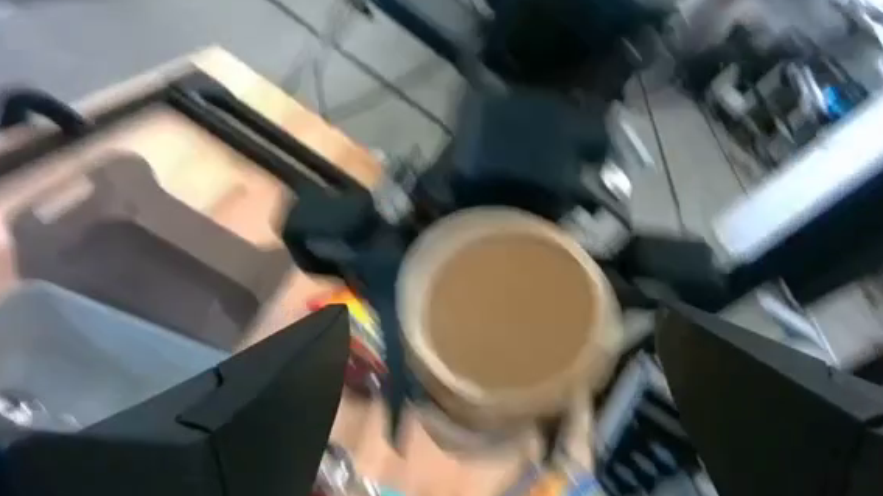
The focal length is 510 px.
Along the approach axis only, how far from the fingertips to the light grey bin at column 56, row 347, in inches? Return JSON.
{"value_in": 9.6}
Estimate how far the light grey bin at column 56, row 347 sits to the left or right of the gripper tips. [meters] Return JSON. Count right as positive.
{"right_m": -0.331}
